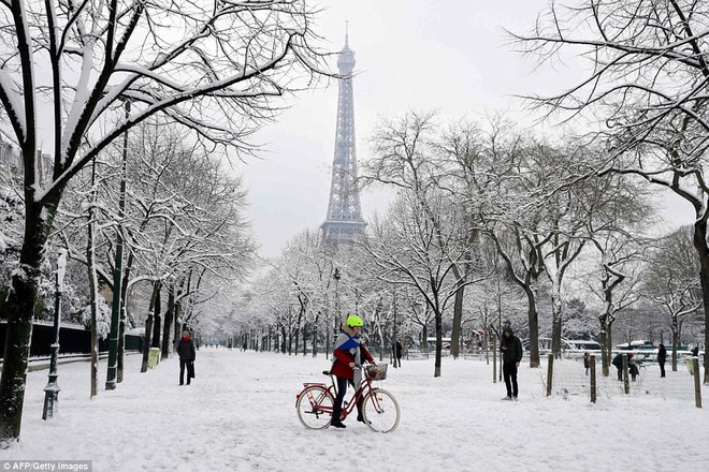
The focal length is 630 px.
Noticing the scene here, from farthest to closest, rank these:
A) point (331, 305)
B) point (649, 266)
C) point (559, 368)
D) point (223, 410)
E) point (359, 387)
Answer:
point (331, 305) → point (649, 266) → point (559, 368) → point (223, 410) → point (359, 387)

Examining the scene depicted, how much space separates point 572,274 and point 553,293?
1111cm

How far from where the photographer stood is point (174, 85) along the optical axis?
805 centimetres

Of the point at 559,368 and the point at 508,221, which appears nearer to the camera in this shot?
the point at 508,221

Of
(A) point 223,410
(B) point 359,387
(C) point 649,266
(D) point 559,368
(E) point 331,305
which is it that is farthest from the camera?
(E) point 331,305

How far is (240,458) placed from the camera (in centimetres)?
764

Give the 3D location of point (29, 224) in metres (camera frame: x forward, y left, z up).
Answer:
(7.29, 3.74, 0.13)

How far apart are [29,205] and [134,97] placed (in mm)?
2193

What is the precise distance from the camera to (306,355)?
2037 inches

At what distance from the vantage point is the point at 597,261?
35.8m

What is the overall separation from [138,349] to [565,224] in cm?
3507

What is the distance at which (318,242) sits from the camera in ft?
208

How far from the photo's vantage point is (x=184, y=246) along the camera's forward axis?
23906 mm

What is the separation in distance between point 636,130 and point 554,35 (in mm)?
1710

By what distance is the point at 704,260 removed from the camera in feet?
58.3

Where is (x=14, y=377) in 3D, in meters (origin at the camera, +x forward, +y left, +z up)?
(7.18, 3.86, -1.60)

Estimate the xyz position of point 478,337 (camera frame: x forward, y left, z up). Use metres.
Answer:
(65.44, -12.83, -10.50)

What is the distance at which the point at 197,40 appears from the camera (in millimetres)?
8328

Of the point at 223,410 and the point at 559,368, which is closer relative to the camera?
the point at 223,410

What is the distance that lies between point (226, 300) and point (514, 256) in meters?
26.7

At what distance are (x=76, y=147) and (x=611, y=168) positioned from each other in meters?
7.40

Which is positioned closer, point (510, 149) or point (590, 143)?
point (590, 143)

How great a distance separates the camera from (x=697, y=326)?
66.1 metres
